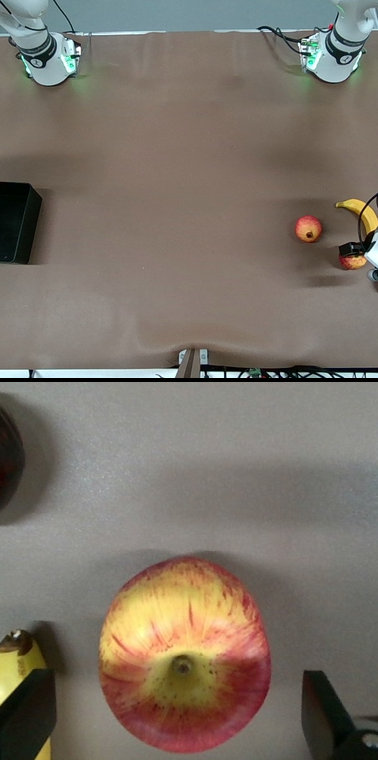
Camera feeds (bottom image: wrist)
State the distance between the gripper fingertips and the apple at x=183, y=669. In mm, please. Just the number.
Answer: 16
